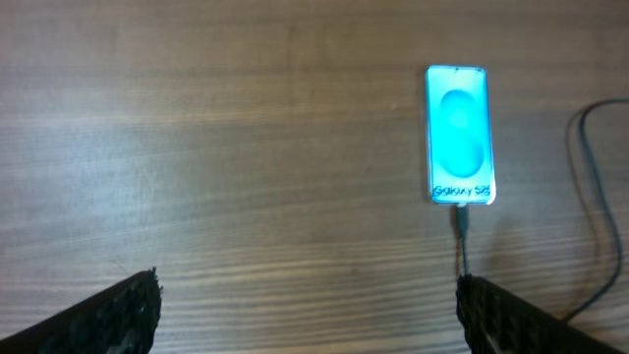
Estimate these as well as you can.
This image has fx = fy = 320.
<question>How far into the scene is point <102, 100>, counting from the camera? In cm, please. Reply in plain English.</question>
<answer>The distance from the camera to point <102, 100> is 29.2 cm.</answer>
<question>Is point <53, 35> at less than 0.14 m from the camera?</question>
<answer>No</answer>
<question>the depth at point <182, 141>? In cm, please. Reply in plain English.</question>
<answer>Along the camera's viewing axis, point <182, 141> is 29.8 cm out.</answer>
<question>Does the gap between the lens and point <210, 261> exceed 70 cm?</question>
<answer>No</answer>
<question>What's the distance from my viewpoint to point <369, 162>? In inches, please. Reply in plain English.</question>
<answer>Looking through the camera, point <369, 162> is about 12.7 in away.</answer>
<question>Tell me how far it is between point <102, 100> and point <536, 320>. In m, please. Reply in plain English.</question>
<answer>The distance separating point <102, 100> and point <536, 320> is roughly 0.347 m.</answer>
